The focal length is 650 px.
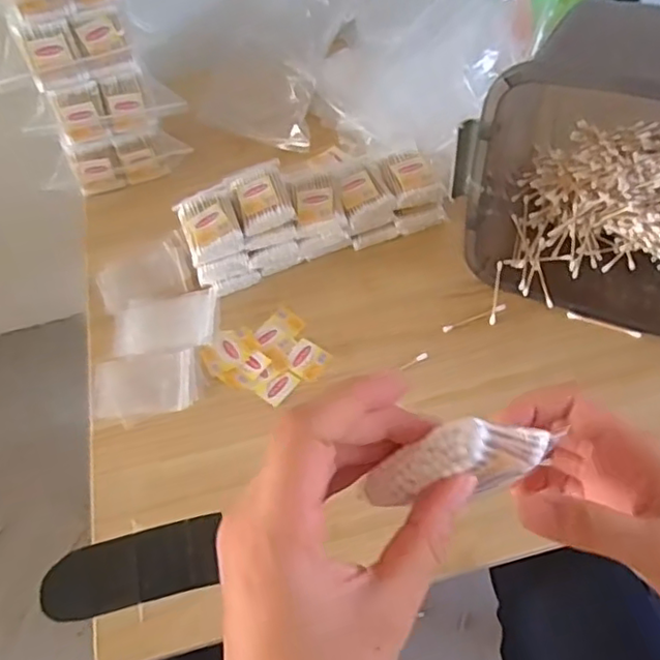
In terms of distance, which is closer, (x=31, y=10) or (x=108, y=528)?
(x=108, y=528)

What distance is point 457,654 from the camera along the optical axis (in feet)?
3.09

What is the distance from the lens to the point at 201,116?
834mm

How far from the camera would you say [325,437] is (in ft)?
0.71

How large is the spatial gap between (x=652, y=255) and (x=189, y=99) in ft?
1.88

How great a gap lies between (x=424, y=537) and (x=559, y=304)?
0.49m

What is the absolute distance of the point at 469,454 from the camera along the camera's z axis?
23.9 centimetres

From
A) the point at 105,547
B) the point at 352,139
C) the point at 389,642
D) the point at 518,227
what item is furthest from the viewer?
the point at 352,139

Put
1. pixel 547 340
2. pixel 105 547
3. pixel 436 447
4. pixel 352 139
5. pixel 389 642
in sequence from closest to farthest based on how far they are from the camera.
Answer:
pixel 389 642 → pixel 436 447 → pixel 105 547 → pixel 547 340 → pixel 352 139

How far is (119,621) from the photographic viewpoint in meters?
0.55

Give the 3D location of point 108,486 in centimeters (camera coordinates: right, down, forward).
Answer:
(-20.7, 14.6, 60.5)

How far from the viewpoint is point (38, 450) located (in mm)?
1139

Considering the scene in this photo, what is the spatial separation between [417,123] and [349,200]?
0.12 metres

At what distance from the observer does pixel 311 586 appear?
212 millimetres

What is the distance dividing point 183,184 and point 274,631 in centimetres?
69.6

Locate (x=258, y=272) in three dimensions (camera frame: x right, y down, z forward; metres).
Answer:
(-0.079, -0.063, 0.711)

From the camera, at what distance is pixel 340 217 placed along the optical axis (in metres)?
0.69

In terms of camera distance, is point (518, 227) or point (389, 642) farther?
point (518, 227)

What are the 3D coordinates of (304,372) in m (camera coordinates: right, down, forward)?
(-0.026, 0.043, 0.653)

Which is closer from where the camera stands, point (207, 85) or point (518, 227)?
point (518, 227)

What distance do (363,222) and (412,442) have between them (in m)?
0.47

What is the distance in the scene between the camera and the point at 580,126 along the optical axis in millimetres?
688

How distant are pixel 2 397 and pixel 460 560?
0.97m
